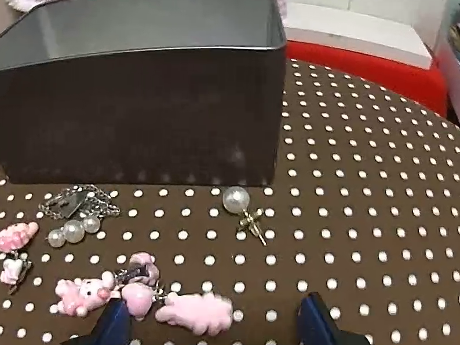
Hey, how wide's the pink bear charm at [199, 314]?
1.3cm
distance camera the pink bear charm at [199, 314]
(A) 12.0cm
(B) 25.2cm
(A) 12.0cm
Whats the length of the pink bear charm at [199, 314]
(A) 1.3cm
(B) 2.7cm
(B) 2.7cm
